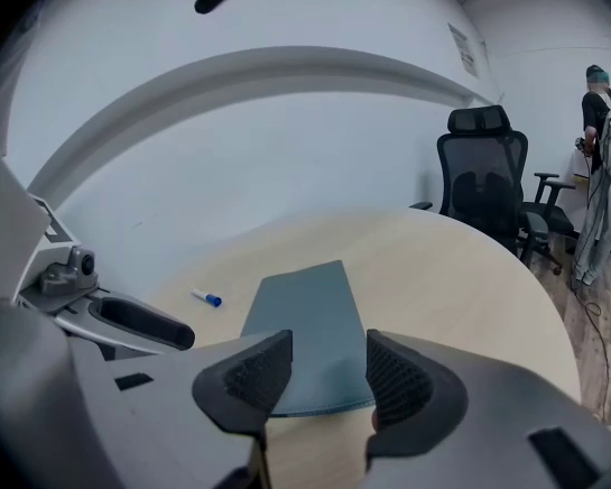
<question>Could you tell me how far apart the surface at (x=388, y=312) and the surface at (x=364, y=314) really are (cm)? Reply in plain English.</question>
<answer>The real-world distance between the surface at (x=388, y=312) and the surface at (x=364, y=314) is approximately 3.0cm.</answer>
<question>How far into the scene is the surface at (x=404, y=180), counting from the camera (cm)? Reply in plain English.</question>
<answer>The camera sees the surface at (x=404, y=180) at a depth of 100.5cm.</answer>
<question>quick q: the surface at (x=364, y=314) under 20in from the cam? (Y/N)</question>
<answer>Y</answer>
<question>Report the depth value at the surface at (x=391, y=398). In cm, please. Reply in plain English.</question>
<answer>The surface at (x=391, y=398) appears at a camera distance of 6.6cm.</answer>
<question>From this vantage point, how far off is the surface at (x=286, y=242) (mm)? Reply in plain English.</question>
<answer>In this image, the depth of the surface at (x=286, y=242) is roughly 504mm.</answer>
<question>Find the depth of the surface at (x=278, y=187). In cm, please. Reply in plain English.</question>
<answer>From where the picture was taken, the surface at (x=278, y=187) is about 80.1cm away.</answer>
